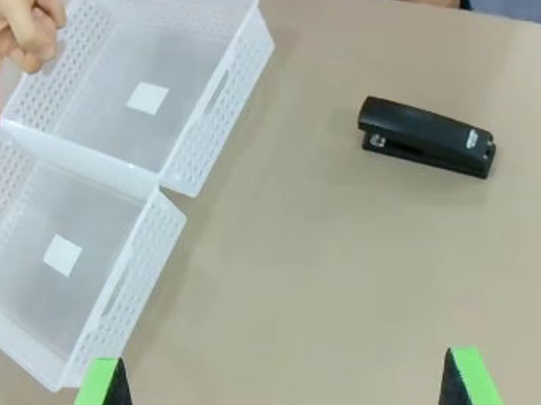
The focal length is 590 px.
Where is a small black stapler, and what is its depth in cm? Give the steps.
Position in the image: (399, 131)
Opposite edges: (359, 120), (493, 154)
Apparent size = √((493 - 359)² + (154 - 120)²) = 138 px
Actual size ≈ 11.6 cm
Distance from the camera = focal length × actual size / apparent size = 590 × 11.6 / 138 = 49.6 cm
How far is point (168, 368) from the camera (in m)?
0.53
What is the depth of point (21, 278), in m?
0.65
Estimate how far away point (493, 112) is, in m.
0.50
